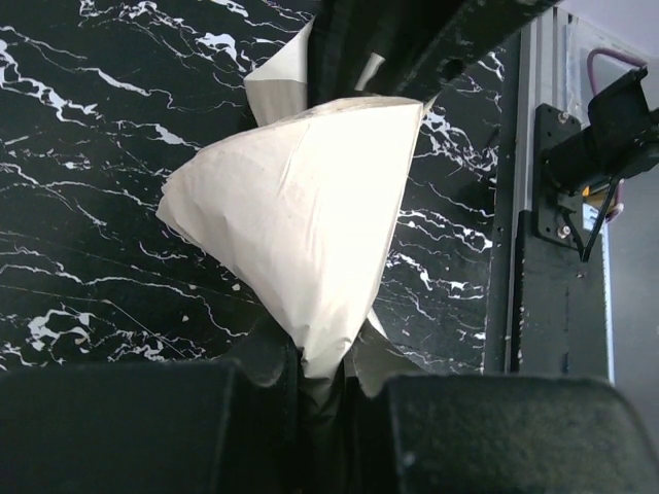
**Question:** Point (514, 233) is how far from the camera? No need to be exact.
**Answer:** Maybe 48 cm.

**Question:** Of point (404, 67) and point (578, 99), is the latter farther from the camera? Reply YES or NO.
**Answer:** YES.

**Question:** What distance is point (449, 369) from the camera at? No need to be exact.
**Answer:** 39 cm or so.

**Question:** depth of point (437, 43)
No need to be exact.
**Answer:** Estimated at 13 cm.

